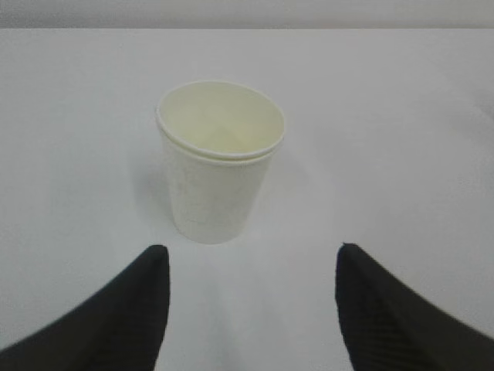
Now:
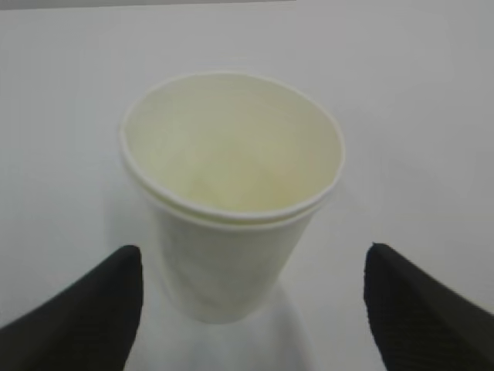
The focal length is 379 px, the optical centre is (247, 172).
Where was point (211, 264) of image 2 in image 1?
[206, 189]
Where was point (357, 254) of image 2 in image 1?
[305, 209]
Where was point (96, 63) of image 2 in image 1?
[122, 72]
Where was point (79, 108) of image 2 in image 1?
[111, 105]
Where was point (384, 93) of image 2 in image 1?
[341, 103]
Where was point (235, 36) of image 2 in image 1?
[229, 55]
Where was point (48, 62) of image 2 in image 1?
[85, 70]
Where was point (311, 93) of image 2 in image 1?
[285, 101]
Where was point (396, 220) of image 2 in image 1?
[336, 189]
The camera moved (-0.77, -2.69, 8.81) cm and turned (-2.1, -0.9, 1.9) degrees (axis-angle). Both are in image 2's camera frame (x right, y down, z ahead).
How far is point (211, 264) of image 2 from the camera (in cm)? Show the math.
Same point in image 1: (206, 189)
Lens distortion: small
Without the rotation = (206, 189) rotated by (2.1, 0.9, -1.9) degrees = (212, 176)
Disparity in y = 176 − 264 = -88 px
Pixels from centre = 176 − 172 = 4 px
Depth = (focal length × move down − pixels from centre × move ahead) ÷ disparity = (379 × (-2.69) − 4 × 8.81) ÷ (-88) = (-1019.51 − 35.24) ÷ (-88) = -1054.75 ÷ (-88) = 12.0 cm
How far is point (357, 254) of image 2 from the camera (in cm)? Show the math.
Same point in image 1: (305, 209)
Lens distortion: small
Without the rotation = (305, 209) rotated by (2.1, 0.9, -1.9) degrees = (312, 193)
Disparity in y = 193 − 254 = -61 px
Pixels from centre = 193 − 172 = 21 px
Depth = (focal length × move down − pixels from centre × move ahead) ÷ disparity = (379 × (-2.69) − 21 × 8.81) ÷ (-61) = (-1019.51 − 185.01) ÷ (-61) = -1204.52 ÷ (-61) = 19.7 cm
